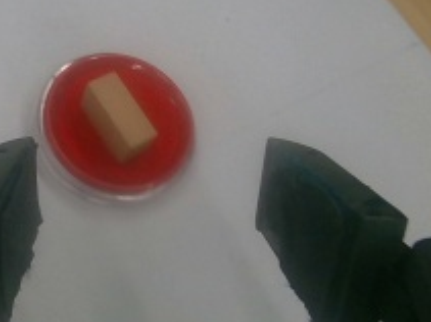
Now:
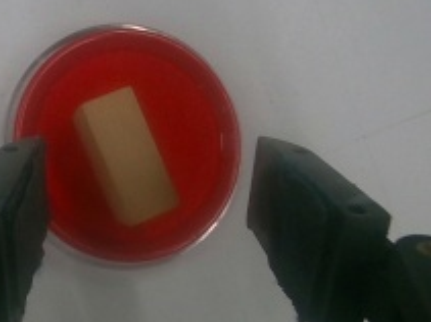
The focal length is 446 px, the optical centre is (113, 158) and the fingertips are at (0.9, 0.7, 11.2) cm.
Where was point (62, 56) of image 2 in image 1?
[68, 69]
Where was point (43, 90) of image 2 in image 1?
[60, 89]
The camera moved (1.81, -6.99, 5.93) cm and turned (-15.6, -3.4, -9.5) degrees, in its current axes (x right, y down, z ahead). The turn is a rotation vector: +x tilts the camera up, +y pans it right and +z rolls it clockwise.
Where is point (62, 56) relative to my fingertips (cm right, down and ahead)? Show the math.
In image 1: (68, 69)
Lens distortion: small
Without the rotation = (68, 69) rotated by (15.6, 3.4, 9.5) degrees = (119, -72)
Disparity in y = -72 − 56 = -128 px
Pixels from centre = -72 − 158 = -230 px
Depth = (focal length × move down − pixels from centre × move ahead) ÷ disparity = (446 × (-6.99) − (-230) × 5.93) ÷ (-128) = (-3117.54 − (-1363.9)) ÷ (-128) = -1753.64 ÷ (-128) = 13.7 cm
Right of the camera = (x − centre x) × depth ÷ focal length = (62 − 113) × 13.7 ÷ 446 = -1.6 cm
Down from the camera = (y − centre y) × depth ÷ focal length = (56 − 158) × 13.7 ÷ 446 = -3.1 cm
From the fingertips = (right, down, depth) − fingertips = (-1.6, -3.1, 13.7) − (0.9, 0.7, 11.2) = (-2.5, -3.8, 2.5) cm
Would closing now pinch that exact spot? no
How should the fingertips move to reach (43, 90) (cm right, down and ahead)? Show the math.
In image 1: (60, 89)
Lens distortion: small
Without the rotation = (60, 89) rotated by (15.6, 3.4, 9.5) degrees = (107, -50)
Disparity in y = -50 − 90 = -140 px
Pixels from centre = -50 − 158 = -208 px
Depth = (focal length × move down − pixels from centre × move ahead) ÷ disparity = (446 × (-6.99) − (-208) × 5.93) ÷ (-140) = (-3117.54 − (-1233.44)) ÷ (-140) = -1884.1 ÷ (-140) = 13.5 cm
Right of the camera = (x − centre x) × depth ÷ focal length = (43 − 113) × 13.5 ÷ 446 = -2.1 cm
Down from the camera = (y − centre y) × depth ÷ focal length = (90 − 158) × 13.5 ÷ 446 = -2.1 cm
From the fingertips = (right, down, depth) − fingertips = (-2.1, -2.1, 13.5) − (0.9, 0.7, 11.2) = (-3.0, -2.8, 2.3) cm
Would closing now pinch that exact spot? no
